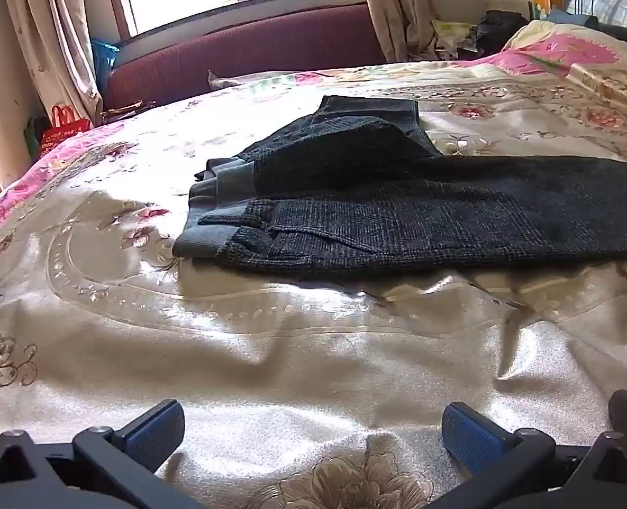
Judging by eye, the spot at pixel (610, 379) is 154 millimeters from the camera.
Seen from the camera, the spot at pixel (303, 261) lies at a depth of 261 millimeters.
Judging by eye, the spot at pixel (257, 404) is 192 millimeters from the camera.
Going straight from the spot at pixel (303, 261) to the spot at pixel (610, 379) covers 201 millimeters.
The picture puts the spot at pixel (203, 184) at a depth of 412 millimeters.
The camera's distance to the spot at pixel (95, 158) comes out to 768 millimeters.
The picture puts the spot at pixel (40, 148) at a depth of 2041 millimeters.
